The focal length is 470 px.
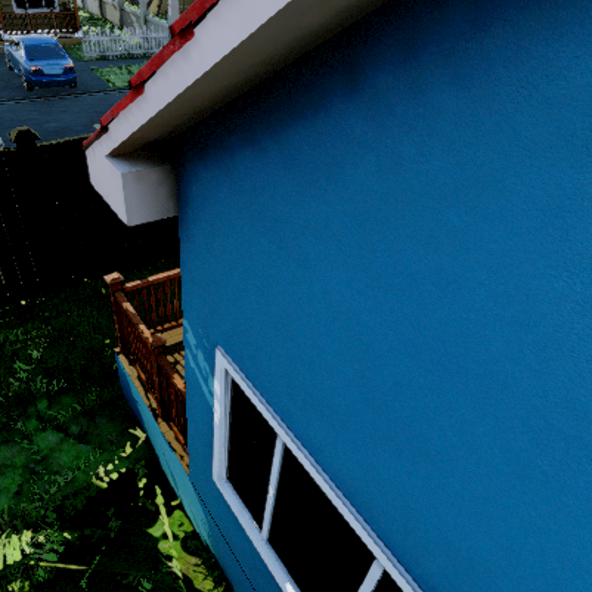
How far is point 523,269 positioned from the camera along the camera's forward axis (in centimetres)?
114

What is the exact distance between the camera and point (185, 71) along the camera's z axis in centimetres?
152

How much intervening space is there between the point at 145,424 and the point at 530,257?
496 centimetres

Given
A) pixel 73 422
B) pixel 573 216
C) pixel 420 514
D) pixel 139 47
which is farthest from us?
pixel 139 47

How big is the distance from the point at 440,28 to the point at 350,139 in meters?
0.37

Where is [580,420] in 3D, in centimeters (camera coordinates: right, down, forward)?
(63, 28, 112)

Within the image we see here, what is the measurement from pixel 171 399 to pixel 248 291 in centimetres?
252

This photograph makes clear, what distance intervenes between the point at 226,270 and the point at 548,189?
158 cm

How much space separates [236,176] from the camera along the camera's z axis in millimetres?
2027

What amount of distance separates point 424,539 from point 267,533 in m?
1.64

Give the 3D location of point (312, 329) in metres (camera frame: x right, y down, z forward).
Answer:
(0.05, 0.14, 1.90)

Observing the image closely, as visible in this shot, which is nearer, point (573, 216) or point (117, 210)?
point (573, 216)

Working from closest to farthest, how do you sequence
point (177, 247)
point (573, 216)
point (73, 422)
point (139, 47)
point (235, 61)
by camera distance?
point (573, 216)
point (235, 61)
point (73, 422)
point (177, 247)
point (139, 47)

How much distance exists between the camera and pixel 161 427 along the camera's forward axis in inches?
183

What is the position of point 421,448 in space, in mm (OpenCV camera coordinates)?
(401, 504, 1573)

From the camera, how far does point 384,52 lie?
4.19 feet

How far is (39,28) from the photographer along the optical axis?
2202 cm

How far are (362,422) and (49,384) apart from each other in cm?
523

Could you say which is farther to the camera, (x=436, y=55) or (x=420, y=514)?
(x=420, y=514)

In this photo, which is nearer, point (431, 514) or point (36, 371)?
point (431, 514)

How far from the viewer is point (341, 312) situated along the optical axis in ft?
5.62

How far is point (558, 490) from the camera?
47.9 inches

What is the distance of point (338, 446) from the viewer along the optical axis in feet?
6.49
